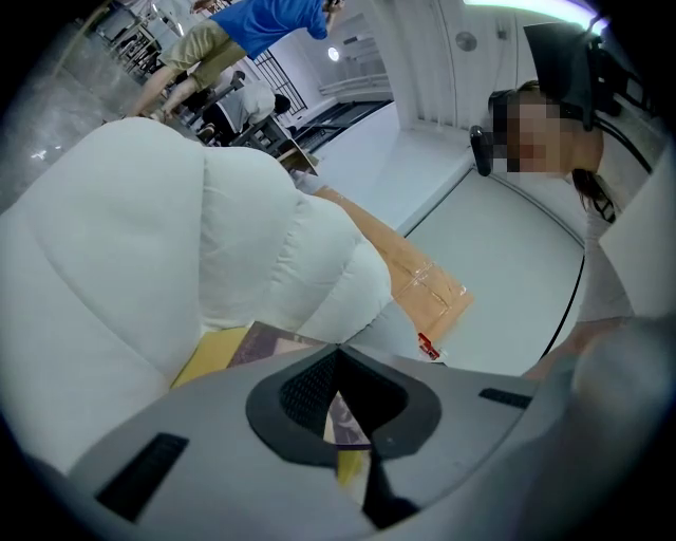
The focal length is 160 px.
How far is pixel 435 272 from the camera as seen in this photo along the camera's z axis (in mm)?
1039

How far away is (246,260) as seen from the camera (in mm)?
234

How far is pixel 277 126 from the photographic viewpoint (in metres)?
1.39

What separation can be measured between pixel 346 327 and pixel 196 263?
1.128ft

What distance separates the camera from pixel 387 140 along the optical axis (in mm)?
1899

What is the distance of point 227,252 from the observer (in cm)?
20.1

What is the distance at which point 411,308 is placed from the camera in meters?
1.02

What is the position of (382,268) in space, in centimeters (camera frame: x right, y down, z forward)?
(14.0, 0.2, 48.1)

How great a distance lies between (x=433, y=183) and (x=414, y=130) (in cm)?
126.2

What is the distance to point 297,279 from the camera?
32.9cm

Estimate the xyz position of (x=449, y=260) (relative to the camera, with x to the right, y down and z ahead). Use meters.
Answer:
(0.980, -0.067, 1.231)

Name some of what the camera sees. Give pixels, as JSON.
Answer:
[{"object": "book", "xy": [340, 417]}]

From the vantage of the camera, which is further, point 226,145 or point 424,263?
point 226,145

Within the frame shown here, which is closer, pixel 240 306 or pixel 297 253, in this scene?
pixel 240 306

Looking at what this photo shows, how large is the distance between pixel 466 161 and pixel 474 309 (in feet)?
5.24

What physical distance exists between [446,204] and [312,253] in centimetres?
173.0

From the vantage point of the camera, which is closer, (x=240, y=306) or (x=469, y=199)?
(x=240, y=306)

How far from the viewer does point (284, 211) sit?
0.956 feet
